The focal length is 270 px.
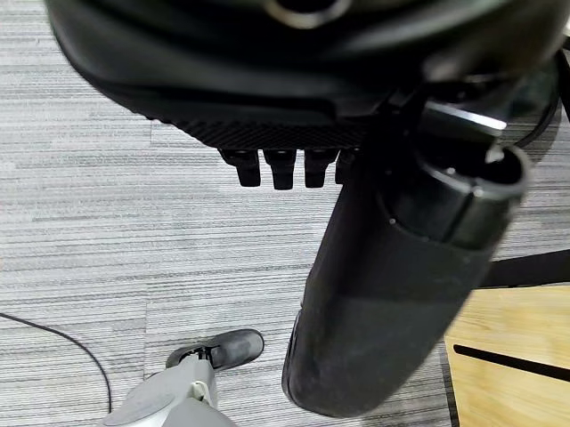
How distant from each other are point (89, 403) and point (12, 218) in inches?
16.29

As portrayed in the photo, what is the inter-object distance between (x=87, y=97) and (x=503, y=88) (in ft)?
2.849

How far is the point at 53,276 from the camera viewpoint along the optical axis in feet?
1.797

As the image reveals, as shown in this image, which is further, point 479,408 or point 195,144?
point 195,144

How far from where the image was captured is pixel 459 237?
2.07 inches

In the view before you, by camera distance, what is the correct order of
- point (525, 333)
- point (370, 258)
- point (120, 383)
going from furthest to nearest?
point (120, 383) > point (525, 333) > point (370, 258)

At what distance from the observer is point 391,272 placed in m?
0.062

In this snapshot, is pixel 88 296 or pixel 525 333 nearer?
pixel 525 333

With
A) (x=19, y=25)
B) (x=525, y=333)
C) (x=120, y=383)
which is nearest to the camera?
(x=525, y=333)

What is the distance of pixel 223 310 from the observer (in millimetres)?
584

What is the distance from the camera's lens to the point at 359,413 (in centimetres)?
11.4

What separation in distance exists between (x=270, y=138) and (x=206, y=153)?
0.653m

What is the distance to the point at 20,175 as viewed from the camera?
22.81 inches

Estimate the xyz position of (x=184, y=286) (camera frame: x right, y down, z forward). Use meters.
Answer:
(-0.251, 0.136, 0.582)

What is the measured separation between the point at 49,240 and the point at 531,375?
34.42 inches

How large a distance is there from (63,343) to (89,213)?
0.266 metres

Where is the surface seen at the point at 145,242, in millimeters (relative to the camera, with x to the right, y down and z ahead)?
(-341, 42, 590)

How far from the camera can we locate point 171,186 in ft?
2.069

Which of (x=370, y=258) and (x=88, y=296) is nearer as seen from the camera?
(x=370, y=258)

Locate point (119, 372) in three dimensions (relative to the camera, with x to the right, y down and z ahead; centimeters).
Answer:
(-35.9, 29.6, 53.1)

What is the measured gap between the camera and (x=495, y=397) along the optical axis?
41.6 cm

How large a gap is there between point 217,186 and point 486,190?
65.2 cm

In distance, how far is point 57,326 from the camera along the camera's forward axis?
0.531 m
